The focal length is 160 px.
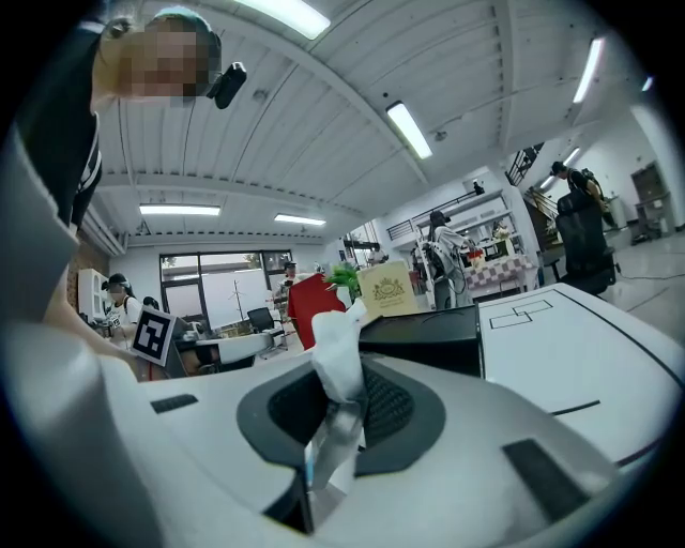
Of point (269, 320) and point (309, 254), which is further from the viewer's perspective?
point (309, 254)

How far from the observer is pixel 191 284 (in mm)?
3057

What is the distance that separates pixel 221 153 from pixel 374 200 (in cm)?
348.7

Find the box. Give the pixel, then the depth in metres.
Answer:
[423,326], 0.285 metres

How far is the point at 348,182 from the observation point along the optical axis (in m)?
3.018

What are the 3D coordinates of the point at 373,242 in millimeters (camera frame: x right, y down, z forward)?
(1196, -1017, 5972)

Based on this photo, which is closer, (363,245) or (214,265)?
(214,265)

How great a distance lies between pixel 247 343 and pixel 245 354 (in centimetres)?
1.6

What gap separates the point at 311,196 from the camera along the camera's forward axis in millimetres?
3203

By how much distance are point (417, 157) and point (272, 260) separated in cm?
456.9

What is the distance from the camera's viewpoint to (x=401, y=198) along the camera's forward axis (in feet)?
12.855

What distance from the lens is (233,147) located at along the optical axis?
152.4 cm

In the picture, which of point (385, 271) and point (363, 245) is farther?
point (363, 245)

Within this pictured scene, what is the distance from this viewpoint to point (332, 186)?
9.986 ft

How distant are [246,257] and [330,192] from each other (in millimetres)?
2945

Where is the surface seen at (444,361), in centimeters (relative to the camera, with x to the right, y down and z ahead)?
(16.2, 14.5, 20.8)

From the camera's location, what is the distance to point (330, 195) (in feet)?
10.880

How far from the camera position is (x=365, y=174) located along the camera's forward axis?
289.1cm
